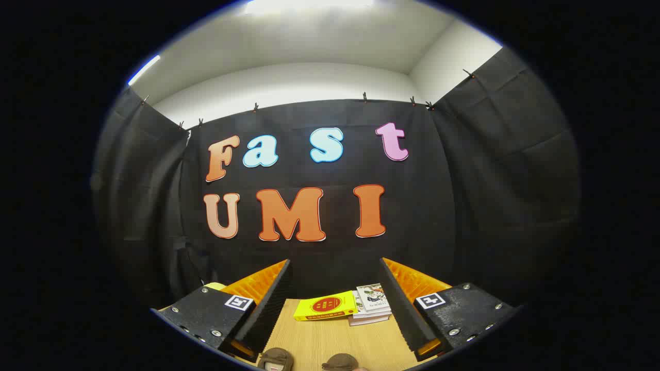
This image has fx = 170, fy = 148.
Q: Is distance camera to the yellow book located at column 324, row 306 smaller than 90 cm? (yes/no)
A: Yes
